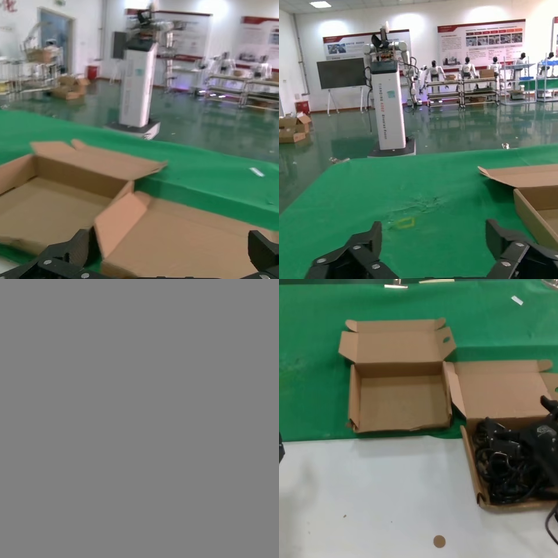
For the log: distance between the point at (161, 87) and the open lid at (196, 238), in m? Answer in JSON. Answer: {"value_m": 5.7}
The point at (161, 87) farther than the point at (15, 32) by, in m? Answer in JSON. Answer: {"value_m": 1.2}
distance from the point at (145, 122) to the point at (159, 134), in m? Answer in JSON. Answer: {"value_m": 0.6}
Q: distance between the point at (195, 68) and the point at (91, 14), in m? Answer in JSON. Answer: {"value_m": 3.2}
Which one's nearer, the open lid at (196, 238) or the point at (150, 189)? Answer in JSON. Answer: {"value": "open lid at (196, 238)"}
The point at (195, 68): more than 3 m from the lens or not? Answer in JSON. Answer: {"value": true}
